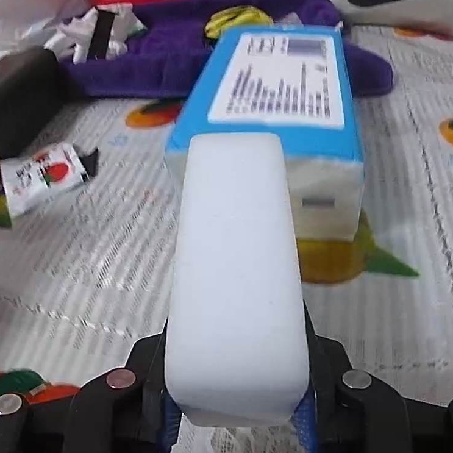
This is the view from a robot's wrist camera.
**If the image is covered over from the top downward, is the blue tissue pack hidden before the white sponge block at (236, 366)?**
yes

**If the image is covered over from the bottom upward, is the white sponge block at (236, 366) hidden before the blue tissue pack?**
yes

**Is the sign of range_to(the white sponge block at (236, 366)) minus range_to(the blue tissue pack) positive or negative?**
negative

**If depth is the z coordinate along the optical axis, pointing away from the lens, is the depth of the white sponge block at (236, 366) higher than that of the blue tissue pack?**
no

